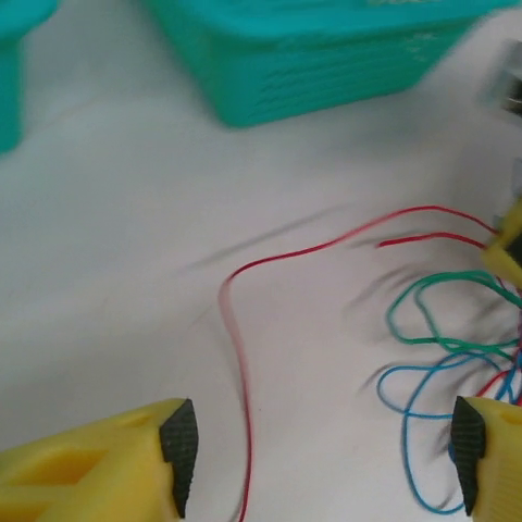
how far the teal basket @ [268, 60] from gripper fingers
I need it in millimetres. Reply in plain English.
The distance separating the teal basket @ [268, 60] from the fingertips is 203 mm.
